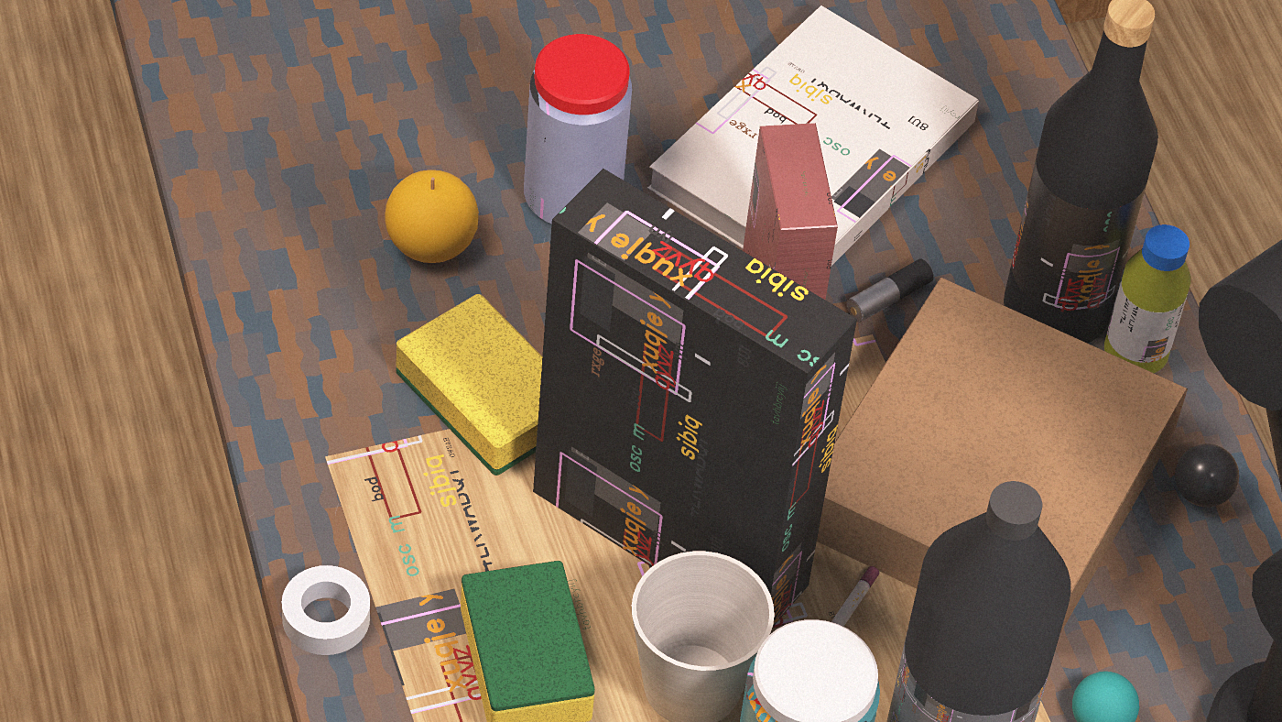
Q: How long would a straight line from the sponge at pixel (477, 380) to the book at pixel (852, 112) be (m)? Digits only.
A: 0.4
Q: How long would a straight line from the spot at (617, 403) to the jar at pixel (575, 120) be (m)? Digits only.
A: 0.3
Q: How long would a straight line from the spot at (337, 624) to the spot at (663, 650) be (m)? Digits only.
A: 0.2
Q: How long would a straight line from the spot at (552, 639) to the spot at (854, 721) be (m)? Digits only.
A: 0.2
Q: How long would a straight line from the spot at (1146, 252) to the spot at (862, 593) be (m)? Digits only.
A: 0.3
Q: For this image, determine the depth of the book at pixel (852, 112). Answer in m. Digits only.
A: 2.6
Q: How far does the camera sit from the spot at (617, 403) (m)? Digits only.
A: 2.2
